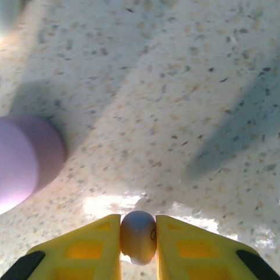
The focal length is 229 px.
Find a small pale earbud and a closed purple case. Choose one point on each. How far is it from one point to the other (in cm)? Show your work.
Small pale earbud: at (138, 236), depth: about 8.4 cm
Closed purple case: at (6, 163), depth: about 9.9 cm
Gap across the image: about 6.3 cm
Depth gap = 9.9 - 8.4 = 1.5 cm
Distance = sqrt(gap across the image^2 + depth gap^2) = sqrt(6.3^2 + 1.5^2) = 6.5 cm
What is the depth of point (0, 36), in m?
0.104
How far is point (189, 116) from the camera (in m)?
0.094
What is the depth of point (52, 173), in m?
0.110
